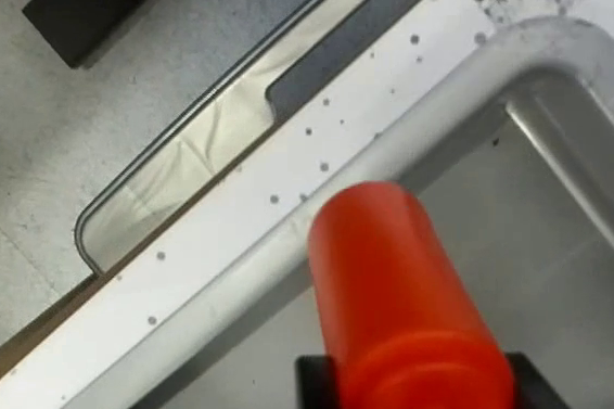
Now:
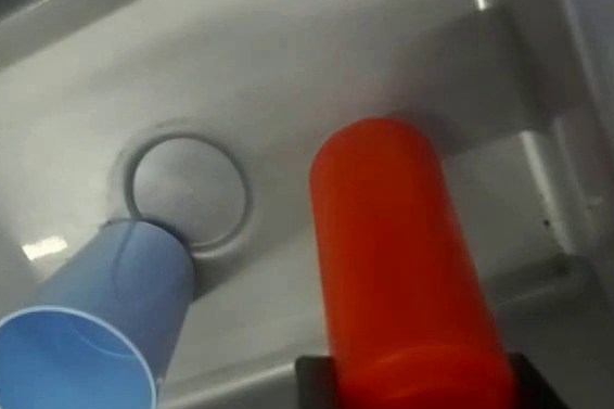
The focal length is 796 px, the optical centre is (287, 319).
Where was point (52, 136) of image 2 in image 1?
hidden
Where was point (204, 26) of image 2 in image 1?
hidden
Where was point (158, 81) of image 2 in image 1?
hidden
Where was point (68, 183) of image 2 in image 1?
hidden
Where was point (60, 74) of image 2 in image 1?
[295, 325]
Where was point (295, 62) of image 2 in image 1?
[459, 270]
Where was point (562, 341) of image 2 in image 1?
out of view
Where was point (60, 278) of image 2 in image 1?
out of view
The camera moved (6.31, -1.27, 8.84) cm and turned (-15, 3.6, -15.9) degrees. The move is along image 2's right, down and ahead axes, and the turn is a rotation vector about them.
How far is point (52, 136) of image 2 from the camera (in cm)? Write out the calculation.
Same point in image 1: hidden, so can't triangulate
Depth by eye ≈ 25.3 cm
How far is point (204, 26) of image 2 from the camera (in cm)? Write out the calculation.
Same point in image 1: hidden, so can't triangulate
Depth by eye ≈ 22.9 cm
